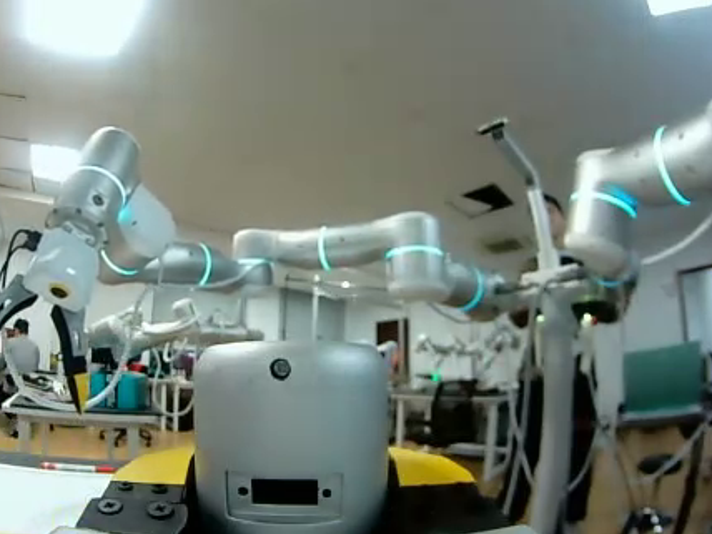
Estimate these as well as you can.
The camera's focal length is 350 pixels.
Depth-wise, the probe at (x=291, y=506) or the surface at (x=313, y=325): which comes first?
probe at (x=291, y=506)
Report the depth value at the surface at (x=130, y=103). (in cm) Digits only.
187.9
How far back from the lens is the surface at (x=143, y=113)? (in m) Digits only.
2.009
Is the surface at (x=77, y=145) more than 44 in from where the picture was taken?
Yes.
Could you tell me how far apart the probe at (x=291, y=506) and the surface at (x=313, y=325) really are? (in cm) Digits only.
503.9
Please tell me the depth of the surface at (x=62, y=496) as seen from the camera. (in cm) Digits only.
27.7
